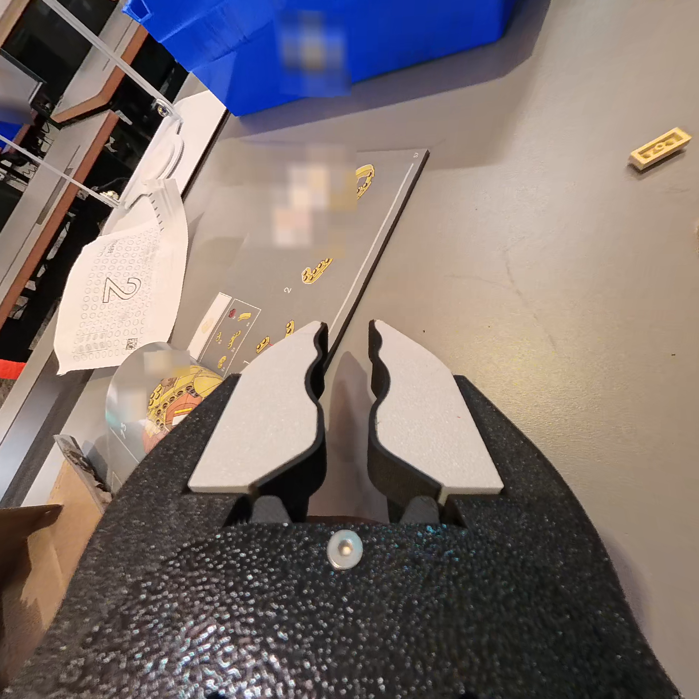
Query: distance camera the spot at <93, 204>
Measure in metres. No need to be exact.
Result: 1.33
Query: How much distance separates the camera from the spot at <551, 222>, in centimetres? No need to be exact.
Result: 13
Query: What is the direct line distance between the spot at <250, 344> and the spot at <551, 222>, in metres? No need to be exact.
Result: 0.18
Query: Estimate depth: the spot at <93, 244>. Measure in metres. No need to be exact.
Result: 0.32
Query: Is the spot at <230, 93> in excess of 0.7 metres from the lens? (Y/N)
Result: N
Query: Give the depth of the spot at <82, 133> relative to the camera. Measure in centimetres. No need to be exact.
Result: 126
